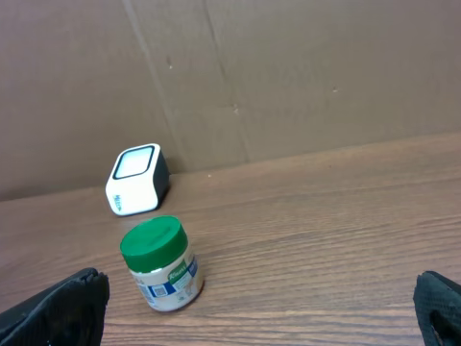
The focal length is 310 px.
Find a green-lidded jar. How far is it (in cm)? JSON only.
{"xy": [156, 249], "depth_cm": 30.2}
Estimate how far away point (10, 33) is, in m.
0.606
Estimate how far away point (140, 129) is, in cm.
66.3
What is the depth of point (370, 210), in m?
0.415
